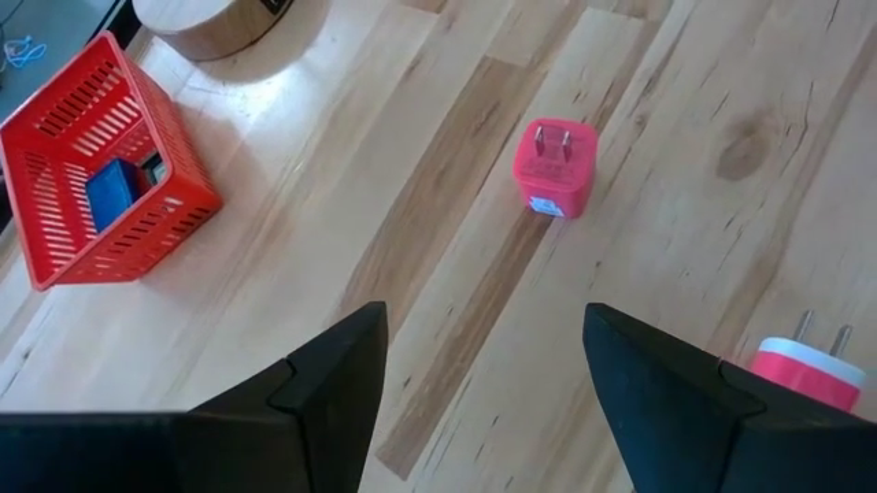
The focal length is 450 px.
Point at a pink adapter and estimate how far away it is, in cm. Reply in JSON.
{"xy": [555, 169], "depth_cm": 19.9}
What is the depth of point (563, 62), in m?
0.26
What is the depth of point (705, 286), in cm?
20.3
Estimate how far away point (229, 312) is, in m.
0.28
